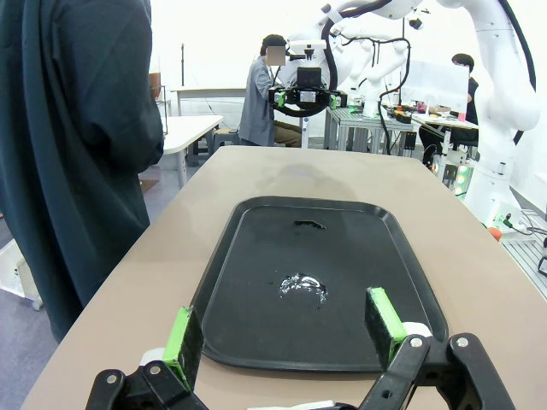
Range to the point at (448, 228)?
about 0.485 metres
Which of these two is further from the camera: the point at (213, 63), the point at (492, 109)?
the point at (213, 63)
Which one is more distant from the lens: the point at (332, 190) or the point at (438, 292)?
the point at (332, 190)
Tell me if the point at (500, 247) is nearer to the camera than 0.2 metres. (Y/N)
N
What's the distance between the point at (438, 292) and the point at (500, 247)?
about 0.207 metres
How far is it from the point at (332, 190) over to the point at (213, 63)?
about 3.320 metres
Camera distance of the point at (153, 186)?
about 2.942 metres
